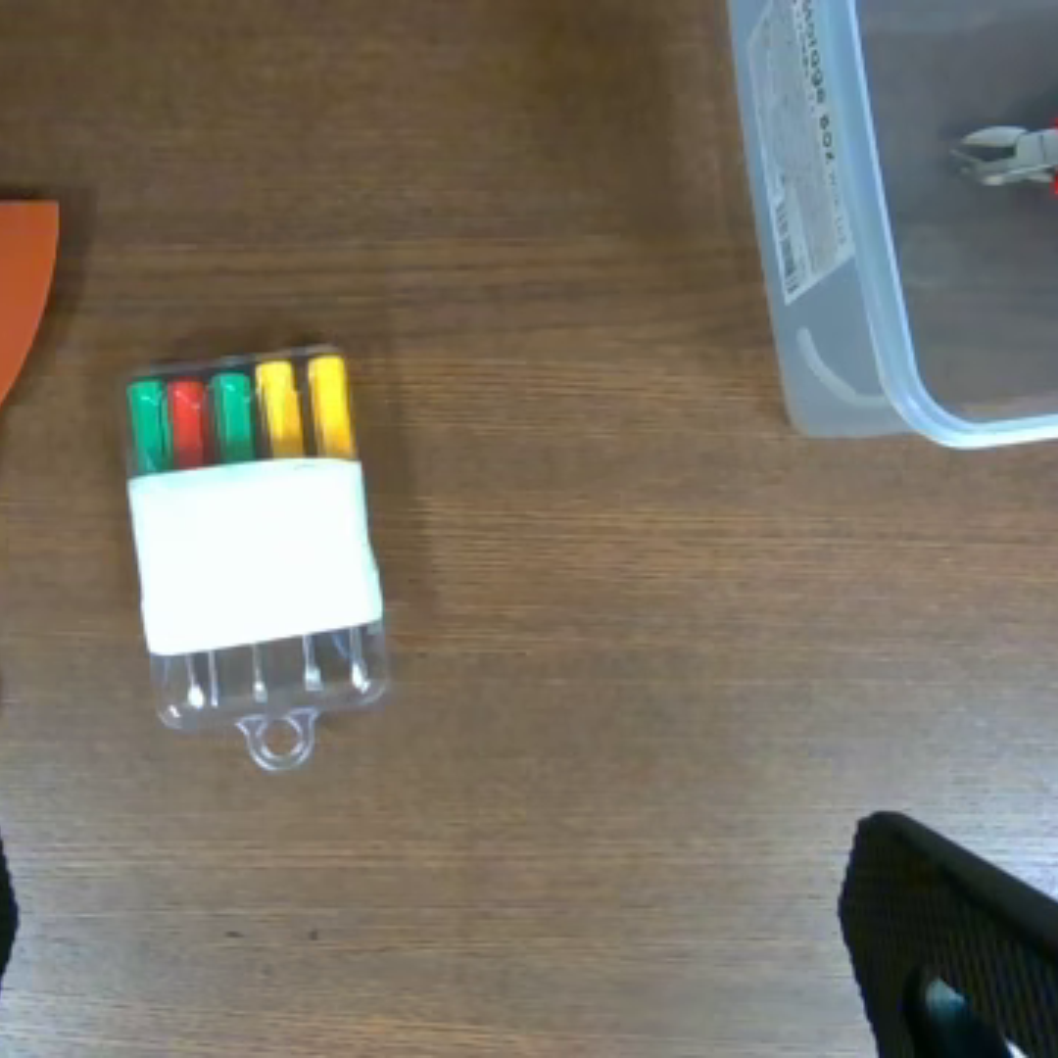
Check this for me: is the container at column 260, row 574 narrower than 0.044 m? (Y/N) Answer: N
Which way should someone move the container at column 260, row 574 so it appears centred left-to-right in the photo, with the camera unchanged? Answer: right
